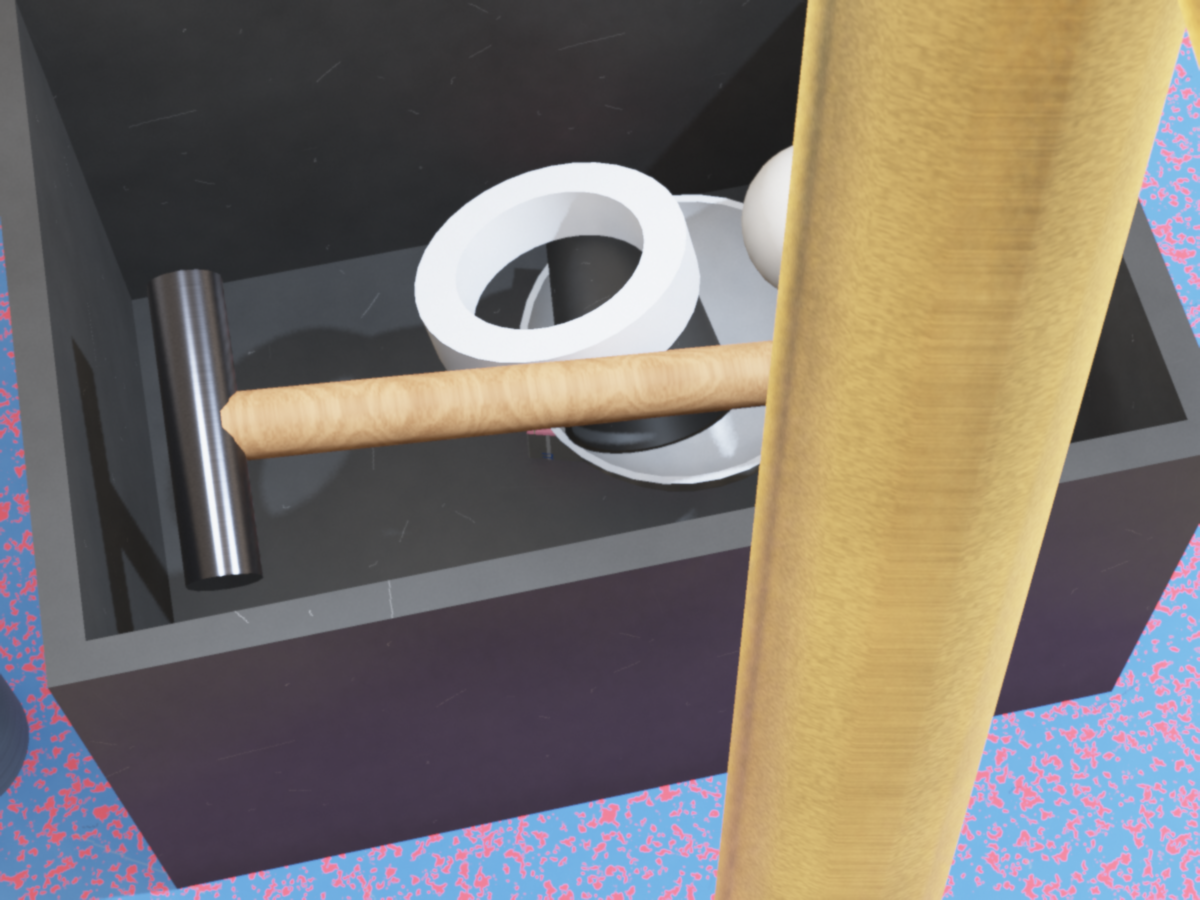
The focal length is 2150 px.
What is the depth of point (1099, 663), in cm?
88.0
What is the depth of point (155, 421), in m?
0.98
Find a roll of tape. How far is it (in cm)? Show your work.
Pixel: (548, 219)
Edges: (417, 276), (693, 250)
Apparent span = √((693 - 417)² + (276 - 250)²) = 277 px
True span ≈ 11.1 cm
Depth = focal length · true span / apparent span = 2150 · 11.1 / 277 = 86.2 cm
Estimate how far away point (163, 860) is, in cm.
84.7
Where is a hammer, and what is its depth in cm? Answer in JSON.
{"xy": [381, 412], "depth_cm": 76.1}
